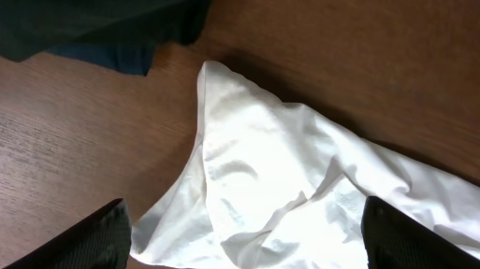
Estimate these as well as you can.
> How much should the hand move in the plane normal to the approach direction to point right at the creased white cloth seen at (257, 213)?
0.8 cm right; 12.0 cm down
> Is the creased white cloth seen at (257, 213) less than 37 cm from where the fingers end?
Yes
